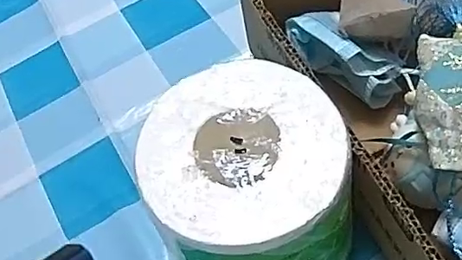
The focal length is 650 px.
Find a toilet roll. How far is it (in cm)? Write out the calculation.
Pixel: (245, 175)
Endpoints: (138, 189), (349, 186)
Span in the image = √((349 - 138)² + (189 - 186)²) = 211 px
Real span ≈ 9.3 cm
Depth = focal length · real span / span in the image = 650 · 9.3 / 211 = 28.6 cm
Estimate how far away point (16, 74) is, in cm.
46.7
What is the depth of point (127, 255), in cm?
36.8
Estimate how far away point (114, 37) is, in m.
0.48
